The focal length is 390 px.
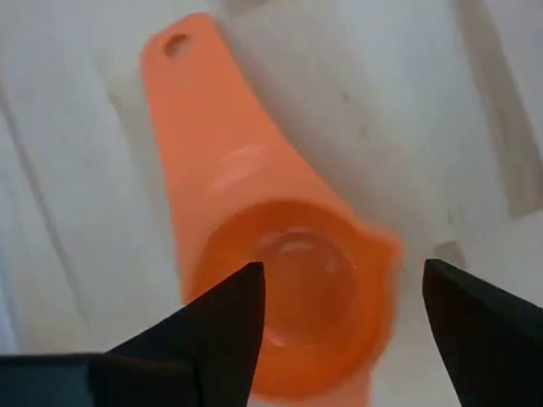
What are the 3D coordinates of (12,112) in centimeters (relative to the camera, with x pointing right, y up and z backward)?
(-9.8, 3.5, -15.7)

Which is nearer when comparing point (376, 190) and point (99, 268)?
point (376, 190)

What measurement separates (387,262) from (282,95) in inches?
2.67

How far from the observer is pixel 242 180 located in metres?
0.125

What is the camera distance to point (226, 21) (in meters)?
0.140

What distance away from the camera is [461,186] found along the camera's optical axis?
0.127 meters

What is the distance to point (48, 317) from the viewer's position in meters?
0.159

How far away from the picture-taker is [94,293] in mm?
155

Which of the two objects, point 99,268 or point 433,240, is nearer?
point 433,240

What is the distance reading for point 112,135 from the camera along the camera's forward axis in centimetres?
15.0

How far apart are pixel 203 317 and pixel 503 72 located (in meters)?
0.121

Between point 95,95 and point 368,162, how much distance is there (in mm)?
103

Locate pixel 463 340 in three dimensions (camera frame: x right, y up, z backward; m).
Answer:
(0.041, -0.029, -0.079)

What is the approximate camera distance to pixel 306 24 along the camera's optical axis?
13.4 centimetres

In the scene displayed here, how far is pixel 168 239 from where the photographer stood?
148 millimetres

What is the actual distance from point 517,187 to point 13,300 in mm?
193

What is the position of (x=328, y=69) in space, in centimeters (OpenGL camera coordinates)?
(2.0, 4.6, -13.4)

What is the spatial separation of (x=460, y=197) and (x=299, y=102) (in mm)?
64

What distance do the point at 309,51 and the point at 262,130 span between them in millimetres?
34

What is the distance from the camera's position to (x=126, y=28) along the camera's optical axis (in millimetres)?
147
